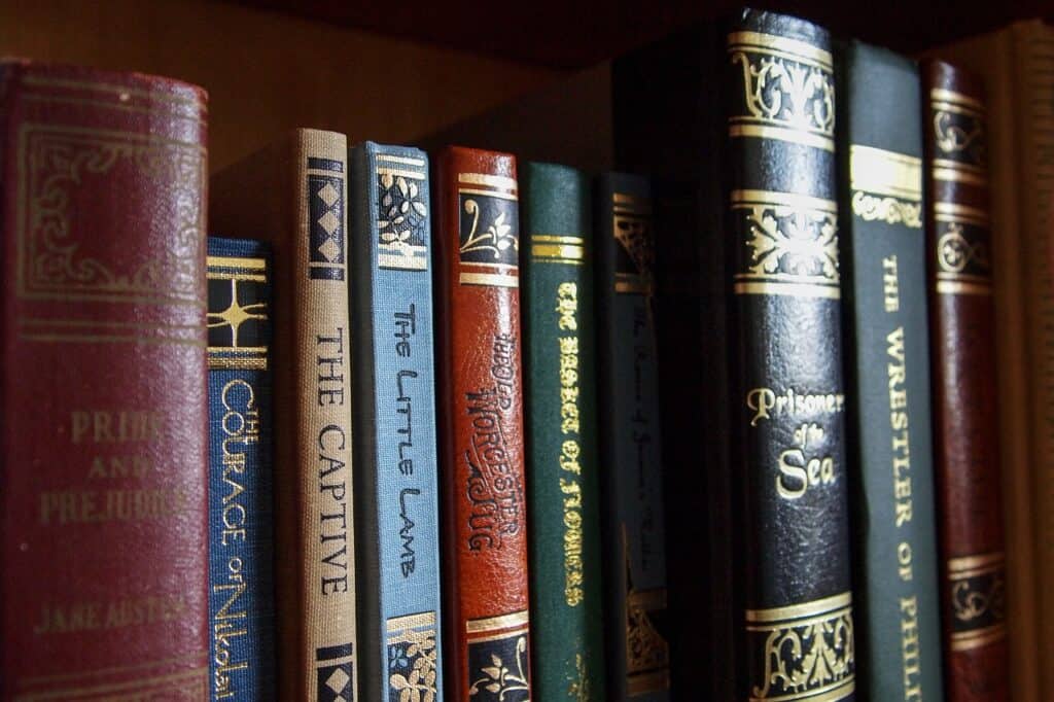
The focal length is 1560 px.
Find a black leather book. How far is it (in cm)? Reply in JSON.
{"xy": [749, 352], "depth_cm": 41.8}
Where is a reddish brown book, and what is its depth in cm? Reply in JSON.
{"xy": [484, 426], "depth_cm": 40.3}
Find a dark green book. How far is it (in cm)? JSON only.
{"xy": [885, 375], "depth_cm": 45.0}
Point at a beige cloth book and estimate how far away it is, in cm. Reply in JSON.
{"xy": [307, 399], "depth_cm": 37.8}
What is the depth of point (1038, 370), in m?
0.475
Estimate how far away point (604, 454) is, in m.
0.427
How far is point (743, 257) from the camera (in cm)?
42.0
